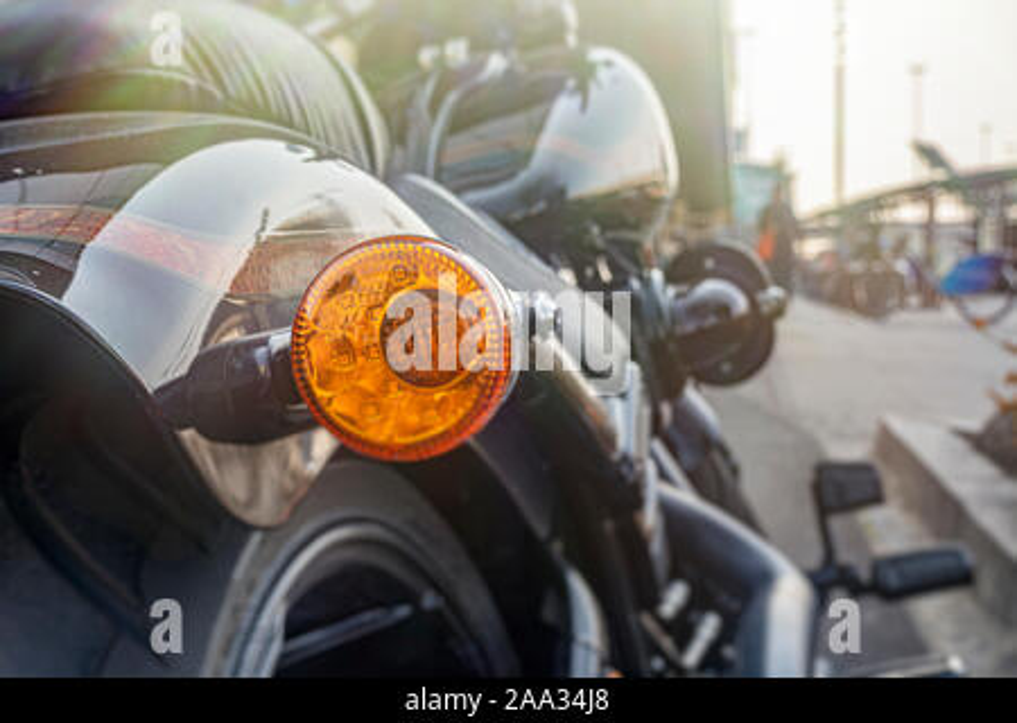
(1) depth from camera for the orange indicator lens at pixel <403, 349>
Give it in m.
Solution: 0.474
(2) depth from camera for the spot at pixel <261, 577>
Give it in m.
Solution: 0.625
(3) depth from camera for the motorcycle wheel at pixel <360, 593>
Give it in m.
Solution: 0.701
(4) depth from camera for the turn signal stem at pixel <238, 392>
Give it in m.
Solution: 0.483
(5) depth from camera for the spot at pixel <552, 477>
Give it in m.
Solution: 0.753
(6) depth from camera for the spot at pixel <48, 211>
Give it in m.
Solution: 0.475
